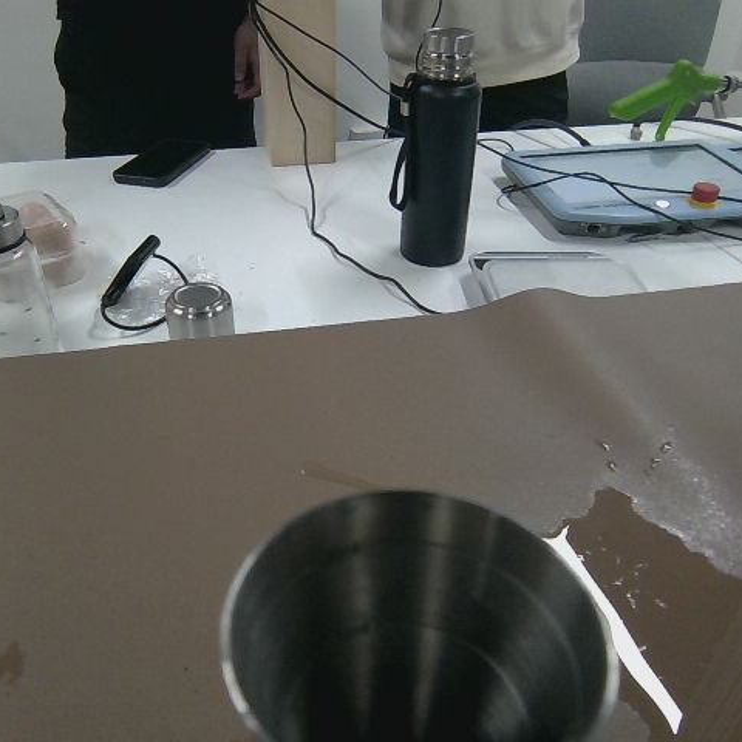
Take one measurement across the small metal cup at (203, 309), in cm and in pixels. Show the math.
Physical size ≈ 5.2 cm
Edges: (167, 313), (230, 307)
Size in the image = √((230 - 167)² + (313 - 307)²) = 63 px
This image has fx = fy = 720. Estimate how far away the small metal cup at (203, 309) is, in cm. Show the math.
Distance from the camera = focal length × physical size / size in the image = 720 × 5.2 / 63 = 59.4 cm
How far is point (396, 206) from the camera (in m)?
0.736
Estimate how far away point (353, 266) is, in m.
0.769
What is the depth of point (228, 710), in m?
0.260
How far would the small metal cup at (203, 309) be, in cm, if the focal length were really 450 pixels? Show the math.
Distance from the camera = focal length × physical size / size in the image = 450 × 5.2 / 63 = 37.1 cm
